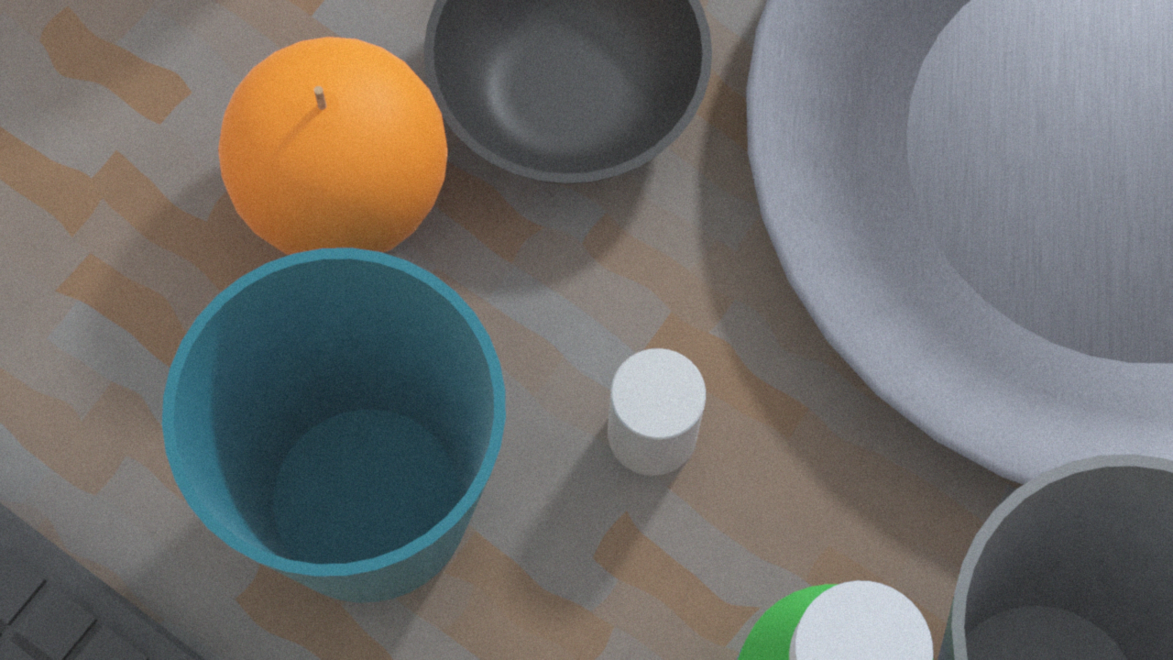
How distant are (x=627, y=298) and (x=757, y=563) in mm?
91

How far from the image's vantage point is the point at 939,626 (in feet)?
1.955

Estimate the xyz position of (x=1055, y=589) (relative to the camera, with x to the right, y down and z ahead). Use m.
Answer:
(0.134, 0.074, 0.581)

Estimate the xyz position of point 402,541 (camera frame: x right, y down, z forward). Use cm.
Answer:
(-5.4, 6.2, 59.8)

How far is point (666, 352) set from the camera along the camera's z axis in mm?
581

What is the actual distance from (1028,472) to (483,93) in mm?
205

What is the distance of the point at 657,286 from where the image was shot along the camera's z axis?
0.630 m

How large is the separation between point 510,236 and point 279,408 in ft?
0.317

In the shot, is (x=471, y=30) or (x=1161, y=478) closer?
(x=1161, y=478)

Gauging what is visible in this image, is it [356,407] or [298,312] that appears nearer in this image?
[298,312]

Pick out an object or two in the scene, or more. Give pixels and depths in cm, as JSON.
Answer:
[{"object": "cup", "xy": [336, 420], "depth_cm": 61.0}]

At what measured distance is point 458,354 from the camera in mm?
546

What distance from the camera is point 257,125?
583 millimetres

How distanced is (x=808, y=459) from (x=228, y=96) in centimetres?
21.6

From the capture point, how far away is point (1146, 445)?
1.968ft

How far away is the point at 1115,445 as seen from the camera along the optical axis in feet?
1.966

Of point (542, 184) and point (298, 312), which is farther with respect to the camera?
point (542, 184)

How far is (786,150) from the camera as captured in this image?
625mm
